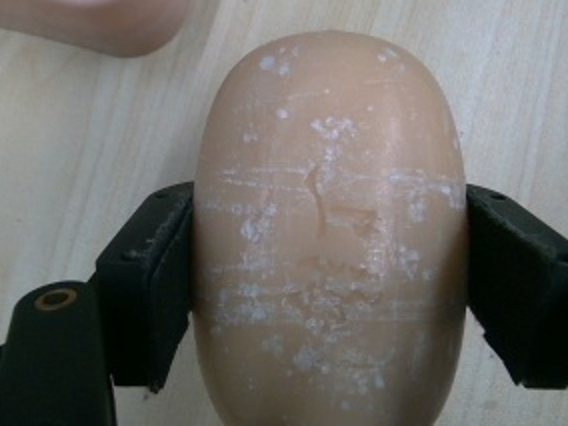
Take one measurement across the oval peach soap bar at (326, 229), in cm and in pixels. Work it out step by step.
Actual size: about 5.1 cm
Edges: (195, 229), (467, 229)
Apparent size = 467 - 195 = 272 px
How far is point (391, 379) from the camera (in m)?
0.071
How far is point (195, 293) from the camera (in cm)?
8.2
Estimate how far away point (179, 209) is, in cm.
8.3
